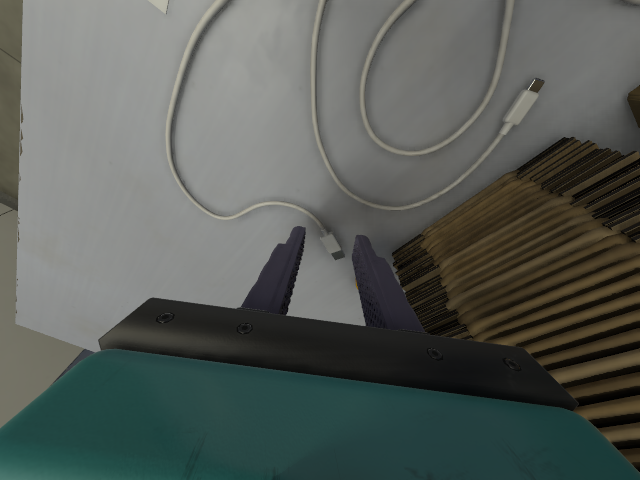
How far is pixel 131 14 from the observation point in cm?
15.1

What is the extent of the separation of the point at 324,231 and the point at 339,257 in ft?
0.127

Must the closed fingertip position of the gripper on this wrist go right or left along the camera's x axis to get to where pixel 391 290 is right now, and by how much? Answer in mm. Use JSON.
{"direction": "right", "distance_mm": 30}

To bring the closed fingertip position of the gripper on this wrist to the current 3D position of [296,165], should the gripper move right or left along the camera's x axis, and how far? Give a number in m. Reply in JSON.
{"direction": "left", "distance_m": 0.029}

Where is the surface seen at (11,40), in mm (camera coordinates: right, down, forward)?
(-1040, -673, 770)

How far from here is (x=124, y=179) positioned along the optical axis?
223mm

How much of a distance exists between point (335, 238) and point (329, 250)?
0.017m

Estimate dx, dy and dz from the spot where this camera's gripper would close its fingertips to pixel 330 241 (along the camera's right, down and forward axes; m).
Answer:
(0.003, -0.001, 0.032)

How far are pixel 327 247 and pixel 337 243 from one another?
0.039 feet

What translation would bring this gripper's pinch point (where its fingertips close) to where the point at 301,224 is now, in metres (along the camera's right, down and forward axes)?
(-0.028, -0.019, 0.031)

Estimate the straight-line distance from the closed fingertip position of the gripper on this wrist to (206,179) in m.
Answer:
0.131

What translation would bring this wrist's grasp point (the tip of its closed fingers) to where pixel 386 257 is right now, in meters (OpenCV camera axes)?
(0.067, 0.017, 0.049)

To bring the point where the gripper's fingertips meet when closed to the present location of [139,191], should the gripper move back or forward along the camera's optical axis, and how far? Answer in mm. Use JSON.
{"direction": "forward", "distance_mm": 22}

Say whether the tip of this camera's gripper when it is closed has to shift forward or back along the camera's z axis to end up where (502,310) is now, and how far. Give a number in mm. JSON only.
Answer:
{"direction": "back", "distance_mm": 67}

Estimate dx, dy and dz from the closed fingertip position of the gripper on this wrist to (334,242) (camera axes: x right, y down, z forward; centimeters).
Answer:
(0.7, 0.0, 3.2)

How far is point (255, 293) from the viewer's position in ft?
0.339

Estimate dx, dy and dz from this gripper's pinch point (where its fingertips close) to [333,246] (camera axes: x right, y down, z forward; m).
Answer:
(0.006, 0.004, 0.036)

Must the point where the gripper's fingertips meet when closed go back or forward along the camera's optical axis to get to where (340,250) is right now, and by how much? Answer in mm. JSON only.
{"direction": "forward", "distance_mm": 40}

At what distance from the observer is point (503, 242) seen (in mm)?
161

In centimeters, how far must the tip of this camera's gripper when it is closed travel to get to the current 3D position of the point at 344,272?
8.0
